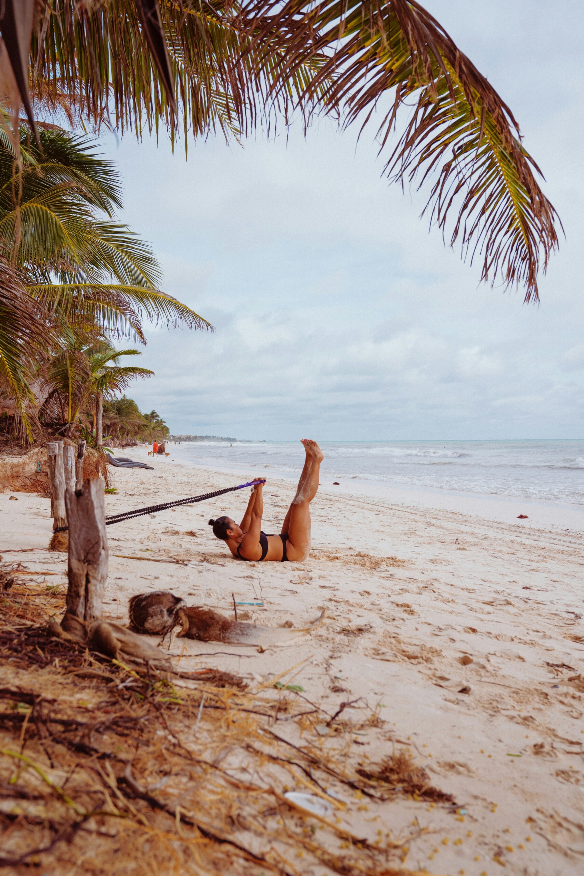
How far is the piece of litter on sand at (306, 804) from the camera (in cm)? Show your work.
Edges: (285, 792), (332, 814)
Physical span ≈ 16.2 cm
Apparent span = √((332 - 285)² + (814 - 792)²) = 52 px
Focal length ≈ 470 px
Distance = focal length · physical span / apparent span = 470 · 16.2 / 52 = 146.4 cm
